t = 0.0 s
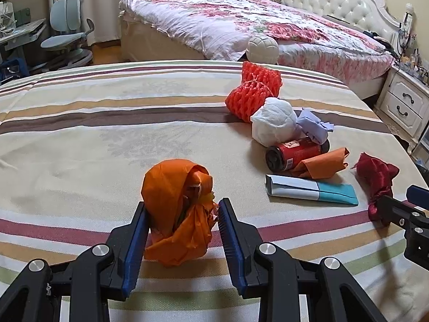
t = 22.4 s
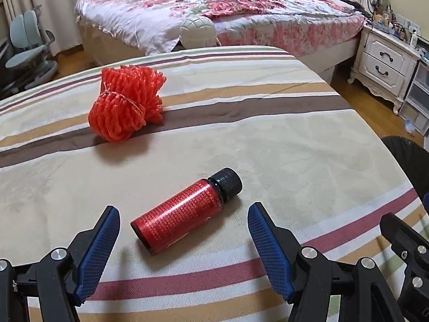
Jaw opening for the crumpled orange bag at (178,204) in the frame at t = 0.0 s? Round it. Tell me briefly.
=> About 3 centimetres, judging by the image.
